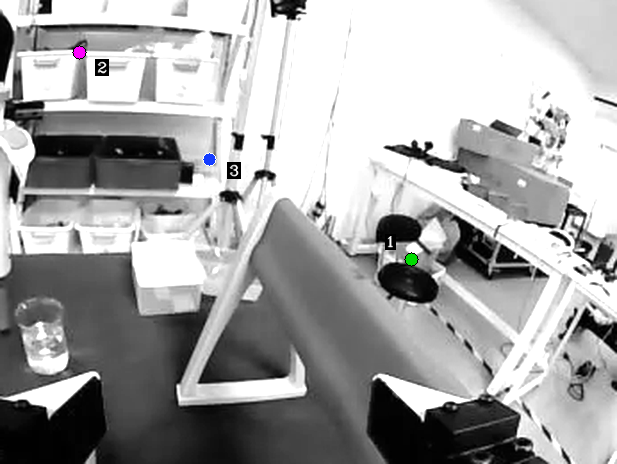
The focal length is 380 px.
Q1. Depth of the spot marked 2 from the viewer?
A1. 4.2 feet

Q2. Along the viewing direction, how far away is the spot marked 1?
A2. 7.4 feet

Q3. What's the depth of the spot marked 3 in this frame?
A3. 7.6 feet

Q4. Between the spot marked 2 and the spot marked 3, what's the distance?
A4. 3.8 feet

